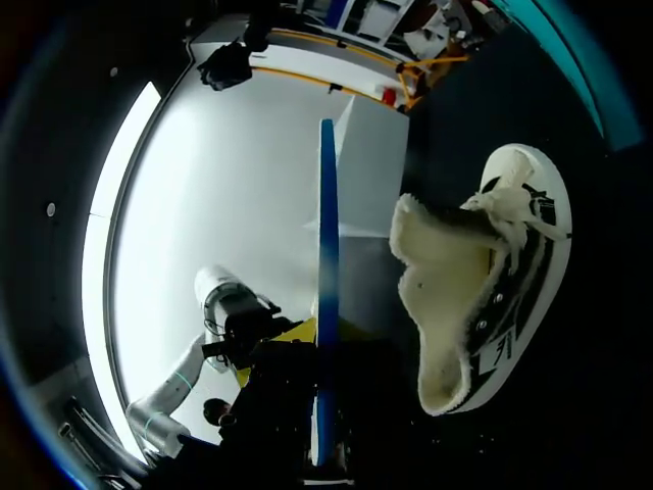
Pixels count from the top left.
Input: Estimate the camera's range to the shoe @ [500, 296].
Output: Relative to the camera, the shoe @ [500, 296] sits at a depth of 9.5 centimeters.
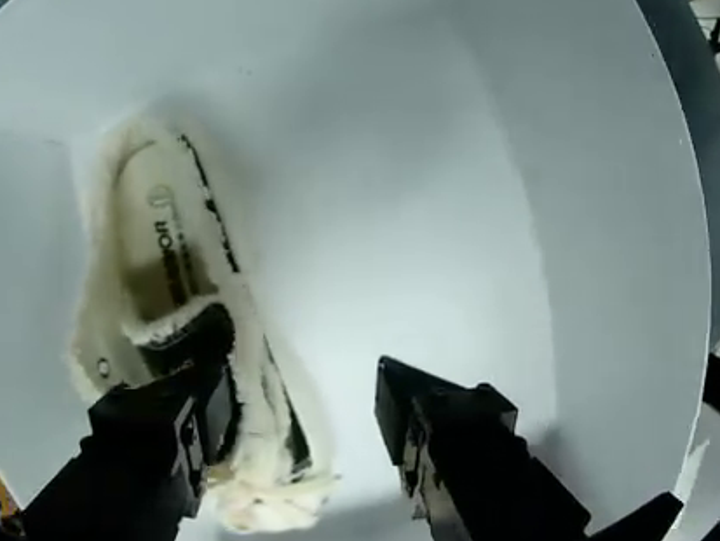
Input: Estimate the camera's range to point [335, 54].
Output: Relative to the camera, point [335, 54] sits at a depth of 19.9 centimeters.
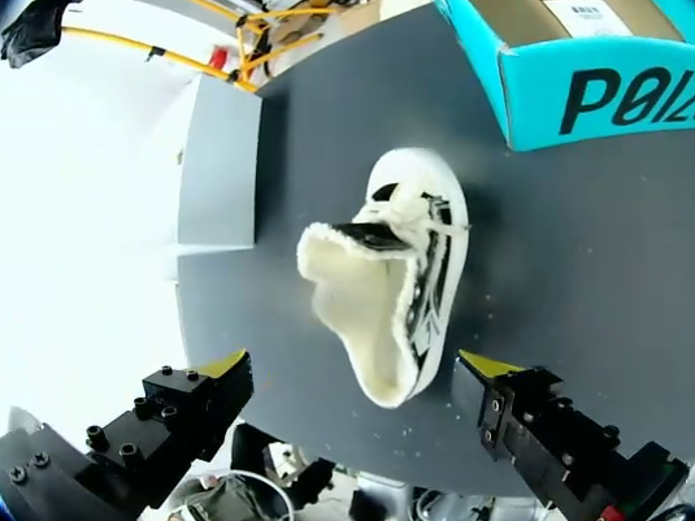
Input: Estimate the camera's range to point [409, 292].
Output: Relative to the camera, point [409, 292] sits at a depth of 18.8 centimeters.
